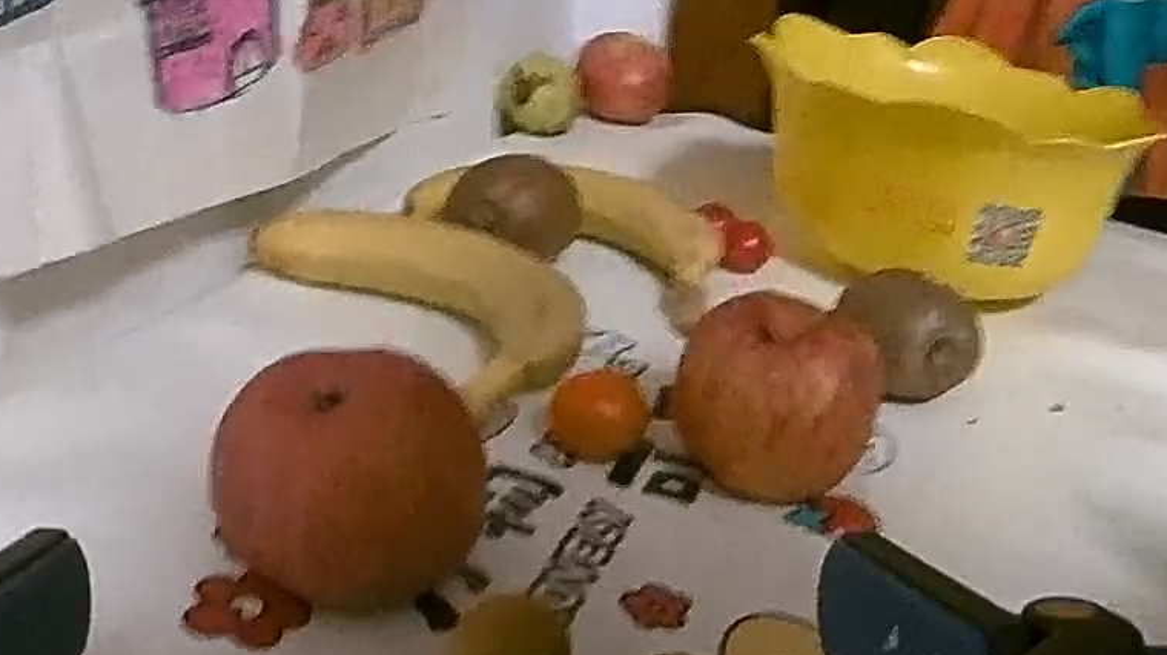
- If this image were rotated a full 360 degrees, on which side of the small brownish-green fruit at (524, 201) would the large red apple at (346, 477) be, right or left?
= left
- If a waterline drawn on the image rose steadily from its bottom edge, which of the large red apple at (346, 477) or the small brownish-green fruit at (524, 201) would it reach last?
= the small brownish-green fruit
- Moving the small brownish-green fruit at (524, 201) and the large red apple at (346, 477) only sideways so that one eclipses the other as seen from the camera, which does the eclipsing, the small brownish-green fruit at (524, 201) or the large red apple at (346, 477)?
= the large red apple
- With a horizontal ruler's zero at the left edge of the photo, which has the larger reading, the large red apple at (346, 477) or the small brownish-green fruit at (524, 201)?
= the small brownish-green fruit
